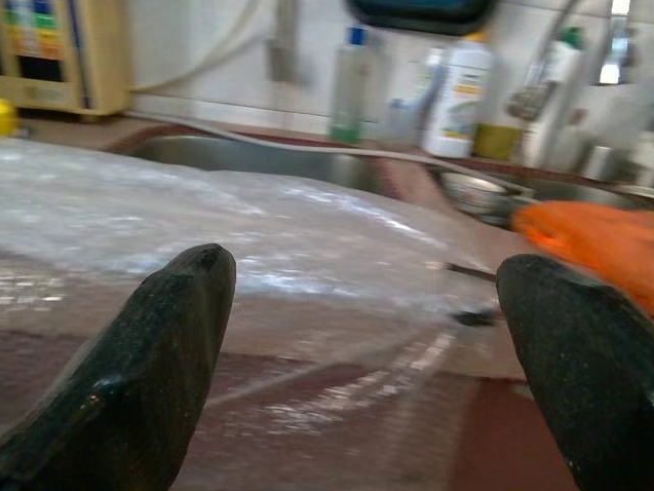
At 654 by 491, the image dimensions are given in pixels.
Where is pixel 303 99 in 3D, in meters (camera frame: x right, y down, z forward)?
(-0.047, -0.288, 0.805)

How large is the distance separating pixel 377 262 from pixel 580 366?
0.26 metres

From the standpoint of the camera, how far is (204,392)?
83mm

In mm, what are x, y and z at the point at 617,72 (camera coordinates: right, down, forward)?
(479, -285, 674)

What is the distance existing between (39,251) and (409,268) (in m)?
0.29

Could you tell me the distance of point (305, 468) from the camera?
1.374 feet

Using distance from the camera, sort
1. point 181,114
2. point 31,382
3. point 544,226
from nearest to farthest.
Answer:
point 31,382 < point 544,226 < point 181,114

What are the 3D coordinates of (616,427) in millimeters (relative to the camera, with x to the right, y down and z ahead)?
(44, 28, 63)

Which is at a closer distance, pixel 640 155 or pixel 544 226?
pixel 544 226

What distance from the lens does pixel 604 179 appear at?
2.610ft

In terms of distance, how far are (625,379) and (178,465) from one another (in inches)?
2.89

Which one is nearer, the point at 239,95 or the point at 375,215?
the point at 375,215

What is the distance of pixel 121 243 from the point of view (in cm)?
32.0

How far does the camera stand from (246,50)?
2.504ft

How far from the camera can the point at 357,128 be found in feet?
2.56

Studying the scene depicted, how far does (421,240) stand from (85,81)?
58.1 centimetres

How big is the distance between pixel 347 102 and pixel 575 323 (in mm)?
728

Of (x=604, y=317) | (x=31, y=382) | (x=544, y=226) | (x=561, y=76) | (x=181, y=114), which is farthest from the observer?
(x=181, y=114)

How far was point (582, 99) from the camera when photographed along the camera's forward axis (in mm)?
735

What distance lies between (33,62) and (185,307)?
74.1 cm

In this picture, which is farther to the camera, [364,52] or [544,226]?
[364,52]

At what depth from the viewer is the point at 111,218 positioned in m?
0.34

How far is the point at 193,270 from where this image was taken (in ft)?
0.26
